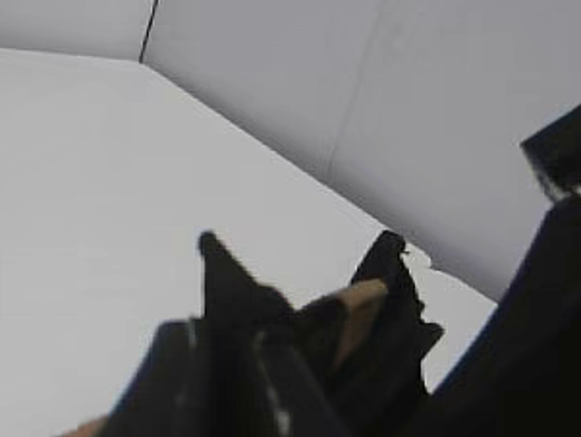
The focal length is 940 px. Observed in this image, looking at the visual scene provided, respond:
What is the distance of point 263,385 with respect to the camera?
98 millimetres

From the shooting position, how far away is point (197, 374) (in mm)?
101

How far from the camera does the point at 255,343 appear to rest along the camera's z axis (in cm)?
10.9

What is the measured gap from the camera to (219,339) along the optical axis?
11.1 centimetres
